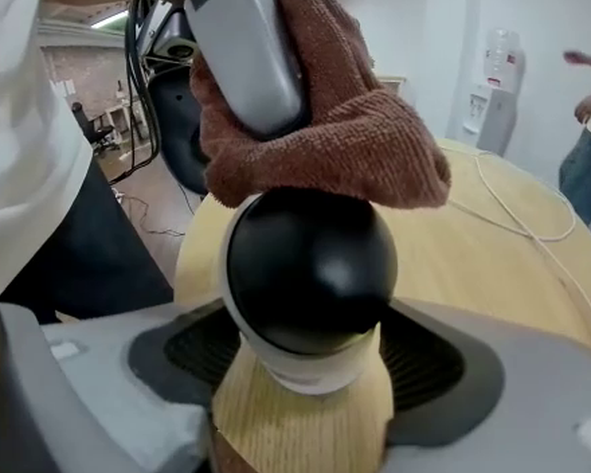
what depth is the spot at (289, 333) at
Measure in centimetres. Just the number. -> 8.5
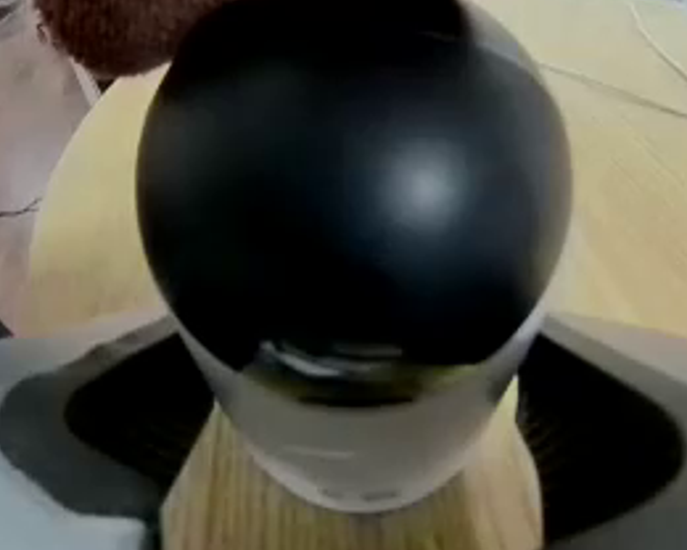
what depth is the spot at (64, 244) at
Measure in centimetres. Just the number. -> 16.4
